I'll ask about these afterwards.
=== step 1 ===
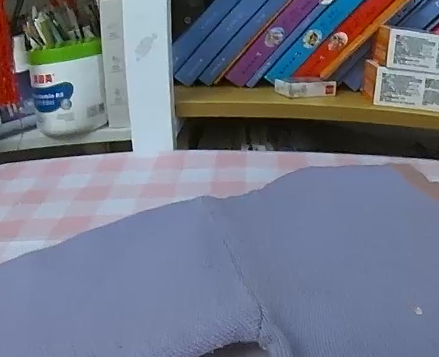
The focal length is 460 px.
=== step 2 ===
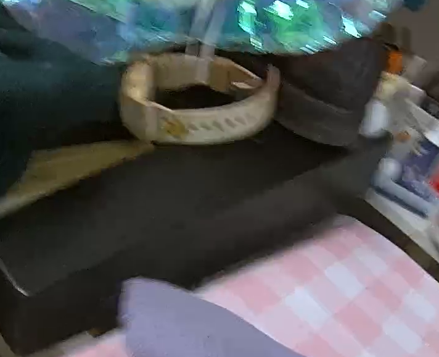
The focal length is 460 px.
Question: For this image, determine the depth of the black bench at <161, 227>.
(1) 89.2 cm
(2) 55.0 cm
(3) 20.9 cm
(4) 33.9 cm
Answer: (3) 20.9 cm

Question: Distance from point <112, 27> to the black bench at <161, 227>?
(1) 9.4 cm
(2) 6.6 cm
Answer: (1) 9.4 cm

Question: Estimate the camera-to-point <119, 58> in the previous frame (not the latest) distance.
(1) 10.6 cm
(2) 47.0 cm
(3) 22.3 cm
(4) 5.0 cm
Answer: (2) 47.0 cm

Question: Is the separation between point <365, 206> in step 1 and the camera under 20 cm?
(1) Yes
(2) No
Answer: (2) No

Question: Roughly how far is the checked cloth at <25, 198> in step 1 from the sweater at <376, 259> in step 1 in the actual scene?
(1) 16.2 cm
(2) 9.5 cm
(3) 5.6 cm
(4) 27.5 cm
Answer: (4) 27.5 cm

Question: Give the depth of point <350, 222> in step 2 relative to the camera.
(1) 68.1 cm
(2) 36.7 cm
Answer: (2) 36.7 cm

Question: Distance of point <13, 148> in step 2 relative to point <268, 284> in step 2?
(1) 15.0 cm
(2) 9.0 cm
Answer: (1) 15.0 cm

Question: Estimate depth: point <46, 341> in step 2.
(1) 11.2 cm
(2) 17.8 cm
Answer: (2) 17.8 cm

